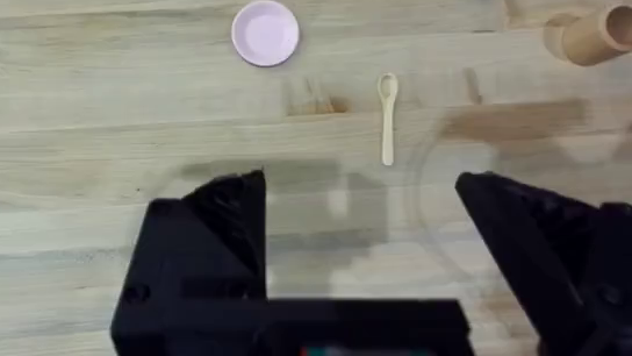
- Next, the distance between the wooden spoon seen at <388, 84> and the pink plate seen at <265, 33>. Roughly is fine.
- 160mm
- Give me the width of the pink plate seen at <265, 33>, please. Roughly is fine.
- 79mm
